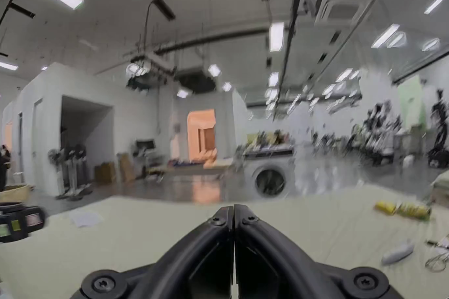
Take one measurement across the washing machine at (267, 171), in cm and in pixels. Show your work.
Actual size ≈ 58.3 cm
Edge pixels: (244, 173), (294, 170)
Size in the image = sqrt((294 - 244)^2 + (173 - 170)^2) = 50 px
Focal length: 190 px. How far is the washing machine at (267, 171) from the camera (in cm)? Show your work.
Distance = focal length * actual size / size in the image = 190 * 58.3 / 50 = 221.5 cm
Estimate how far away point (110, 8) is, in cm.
420.4
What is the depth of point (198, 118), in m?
7.447
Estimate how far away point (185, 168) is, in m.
2.021
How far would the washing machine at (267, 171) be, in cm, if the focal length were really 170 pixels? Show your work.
Distance = focal length * actual size / size in the image = 170 * 58.3 / 50 = 198.2 cm
